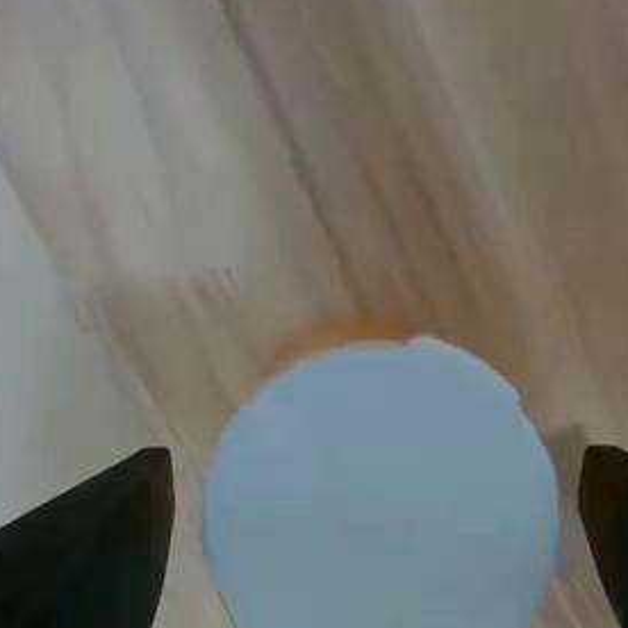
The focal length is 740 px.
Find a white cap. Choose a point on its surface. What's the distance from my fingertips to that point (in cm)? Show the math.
Where the fingertips would meet: at (385, 482), depth ~ 11.0 cm
White cap: at (385, 508), depth ~ 9.1 cm
Ahead = object depth - fingertip depth = 9.1 - 11.0 = -1.9 cm
Right of the fingertips ~ -0.2 cm
Down from the fingertips ~ 0.0 cm
Distance = sqrt(ahead**2 + right**2 + down**2) = sqrt((-1.9)**2 + (-0.2)**2 + 0.0**2) = 1.9 cm
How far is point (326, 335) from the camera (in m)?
0.155
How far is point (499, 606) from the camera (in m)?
0.093
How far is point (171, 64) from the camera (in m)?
0.147
